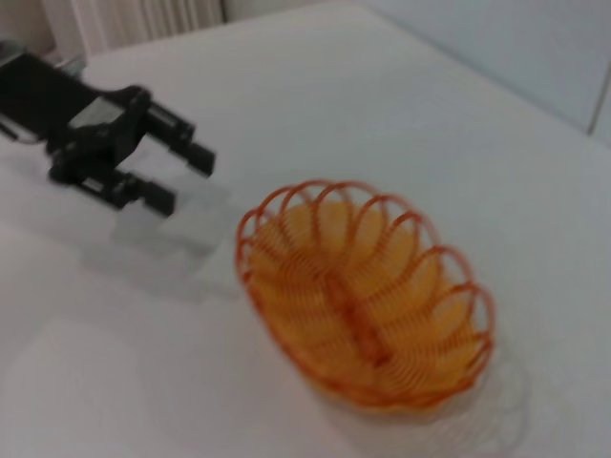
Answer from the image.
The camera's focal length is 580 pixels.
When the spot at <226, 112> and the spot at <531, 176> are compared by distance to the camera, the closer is the spot at <531, 176>.
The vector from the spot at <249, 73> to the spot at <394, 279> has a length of 334mm.
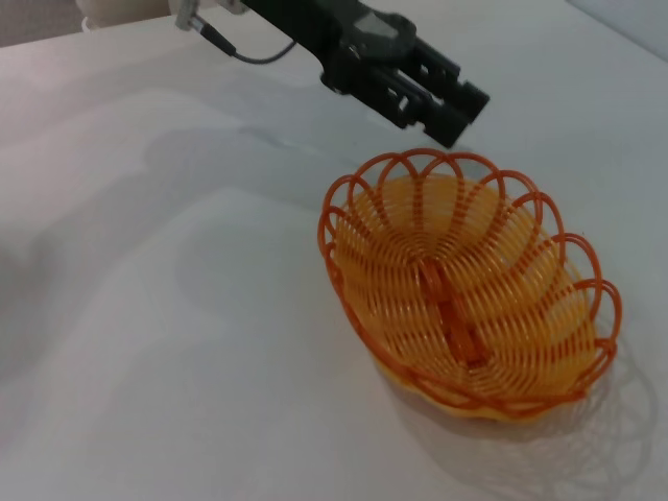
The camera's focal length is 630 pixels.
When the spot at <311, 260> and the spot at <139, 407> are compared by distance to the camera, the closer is the spot at <139, 407>.
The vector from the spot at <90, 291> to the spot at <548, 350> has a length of 251mm.
